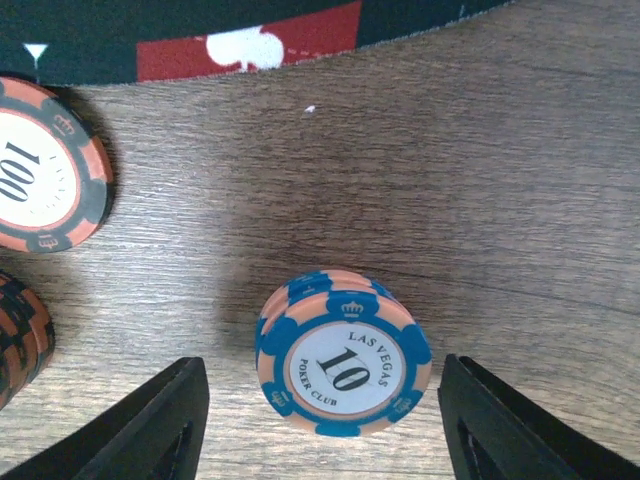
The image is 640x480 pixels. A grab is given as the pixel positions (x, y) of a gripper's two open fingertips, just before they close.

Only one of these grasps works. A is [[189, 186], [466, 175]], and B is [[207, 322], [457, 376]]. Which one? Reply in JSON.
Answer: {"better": "B", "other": "misses"}

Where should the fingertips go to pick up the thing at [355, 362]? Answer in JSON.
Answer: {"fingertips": [[224, 350], [461, 330]]}

